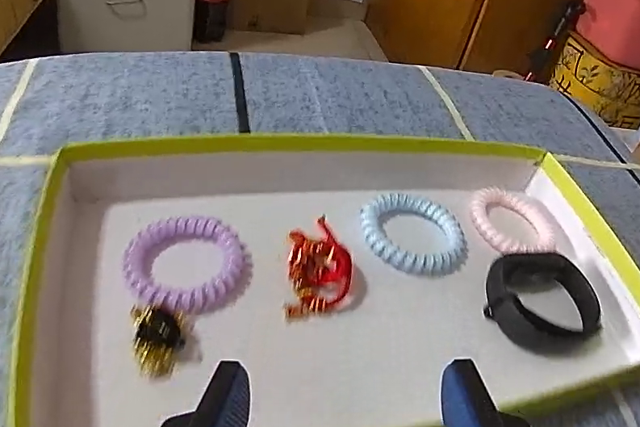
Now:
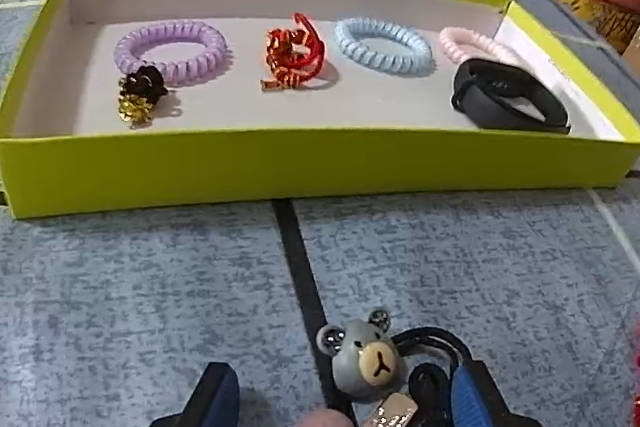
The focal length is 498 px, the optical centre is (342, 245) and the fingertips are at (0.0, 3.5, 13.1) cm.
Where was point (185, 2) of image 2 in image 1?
[197, 178]
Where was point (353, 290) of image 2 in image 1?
out of view
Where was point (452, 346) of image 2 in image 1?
out of view
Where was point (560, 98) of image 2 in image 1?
[593, 283]
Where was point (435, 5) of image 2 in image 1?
[466, 164]
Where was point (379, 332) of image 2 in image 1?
out of view
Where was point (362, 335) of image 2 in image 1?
out of view
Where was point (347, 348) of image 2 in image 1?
out of view
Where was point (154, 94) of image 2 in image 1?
[173, 340]
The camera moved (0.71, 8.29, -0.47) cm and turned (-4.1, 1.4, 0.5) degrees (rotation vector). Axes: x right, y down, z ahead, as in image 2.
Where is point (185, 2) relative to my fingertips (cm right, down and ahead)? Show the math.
Match in image 1: (197, 178)
Lens distortion: too large to triangulate
Depth by eye ≈ 23.5 cm
Right of the camera ≈ -8.5 cm
Down from the camera ≈ -13.0 cm
Offset = (right, down, depth) - fingertips = (-8.5, -13.0, 23.5) - (0.0, 3.5, 13.1) = (-8.5, -16.5, 10.4) cm
Would closing now pinch that exact spot? no
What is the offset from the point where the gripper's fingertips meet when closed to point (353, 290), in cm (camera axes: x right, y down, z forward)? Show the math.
Match in image 1: out of view, so can't triangulate
Depth by eye ≈ 15.4 cm
Right of the camera = (x - centre x) * depth / focal length = (353 - 342) * 15.4 / 498 = 0.3 cm
Down from the camera = (y - centre y) * depth / focal length = (290 - 245) * 15.4 / 498 = 1.4 cm
Offset = (right, down, depth) - fingertips = (0.3, 1.4, 15.4) - (0.0, 3.5, 13.1) = (0.3, -2.1, 2.3) cm
Would closing now pinch that exact spot? no
